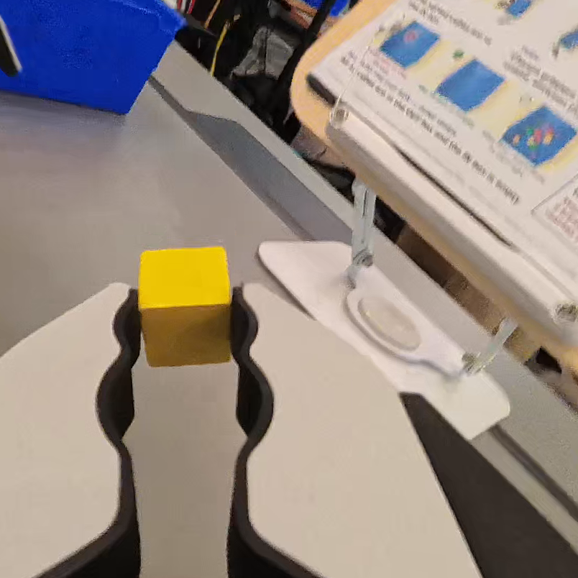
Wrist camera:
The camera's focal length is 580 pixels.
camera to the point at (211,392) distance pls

That's 330 millimetres.

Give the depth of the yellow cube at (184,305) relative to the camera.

Its depth is about 121 millimetres.

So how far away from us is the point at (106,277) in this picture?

Maybe 356 millimetres.

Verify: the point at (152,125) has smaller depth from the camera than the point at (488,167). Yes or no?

No.

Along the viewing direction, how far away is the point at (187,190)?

Close to 524 millimetres.

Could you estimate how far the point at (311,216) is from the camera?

Close to 650 millimetres.

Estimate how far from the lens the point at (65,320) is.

About 104 millimetres.

